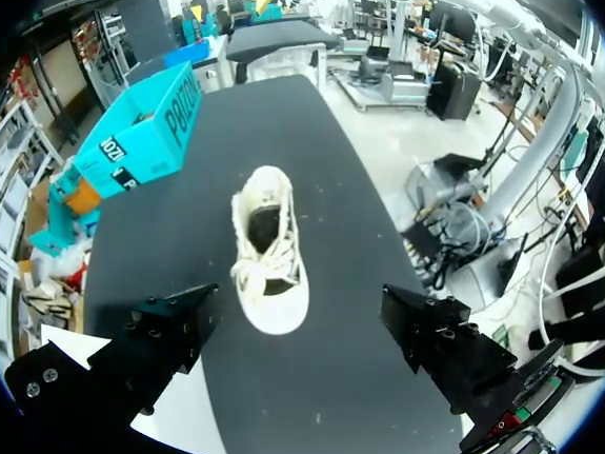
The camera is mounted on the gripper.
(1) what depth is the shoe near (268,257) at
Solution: It's 0.258 m away.
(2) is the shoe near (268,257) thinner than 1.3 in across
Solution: no
